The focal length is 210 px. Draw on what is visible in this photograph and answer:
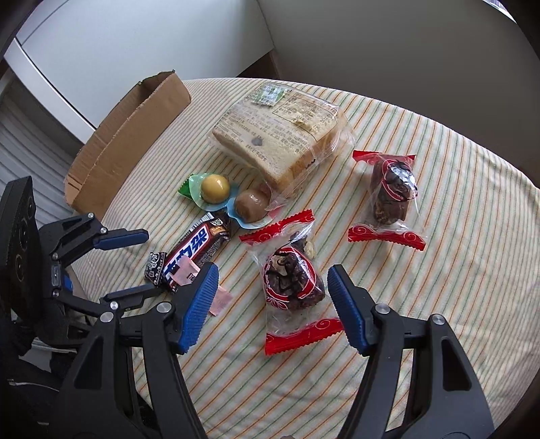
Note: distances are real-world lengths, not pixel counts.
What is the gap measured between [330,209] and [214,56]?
563mm

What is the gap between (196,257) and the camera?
0.147 m

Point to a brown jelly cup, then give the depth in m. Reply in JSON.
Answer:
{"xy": [251, 204], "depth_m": 0.152}

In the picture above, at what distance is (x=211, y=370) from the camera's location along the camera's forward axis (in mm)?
121

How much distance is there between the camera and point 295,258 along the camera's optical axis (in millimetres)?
118

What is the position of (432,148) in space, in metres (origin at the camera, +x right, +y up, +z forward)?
(0.150, 0.060, 0.145)

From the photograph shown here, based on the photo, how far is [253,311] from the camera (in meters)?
0.135

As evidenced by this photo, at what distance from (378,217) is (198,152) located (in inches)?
7.80

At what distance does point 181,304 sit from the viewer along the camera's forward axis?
77 millimetres

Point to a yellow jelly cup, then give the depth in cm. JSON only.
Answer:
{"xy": [215, 187], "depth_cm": 17.1}

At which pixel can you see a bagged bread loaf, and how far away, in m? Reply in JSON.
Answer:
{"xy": [279, 134], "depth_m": 0.149}

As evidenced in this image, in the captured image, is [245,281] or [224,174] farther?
[224,174]

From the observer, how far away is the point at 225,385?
113mm

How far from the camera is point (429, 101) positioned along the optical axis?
413mm

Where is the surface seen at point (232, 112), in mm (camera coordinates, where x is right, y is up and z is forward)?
(-39, 100, 187)

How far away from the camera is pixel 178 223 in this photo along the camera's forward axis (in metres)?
0.188

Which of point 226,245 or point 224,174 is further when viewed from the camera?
point 224,174

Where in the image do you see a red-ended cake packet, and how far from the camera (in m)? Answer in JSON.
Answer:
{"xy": [290, 280], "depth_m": 0.114}

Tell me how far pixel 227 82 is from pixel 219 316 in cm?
31.3

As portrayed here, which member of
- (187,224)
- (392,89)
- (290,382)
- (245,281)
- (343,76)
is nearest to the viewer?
(290,382)

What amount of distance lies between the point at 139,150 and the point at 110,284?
0.190 meters
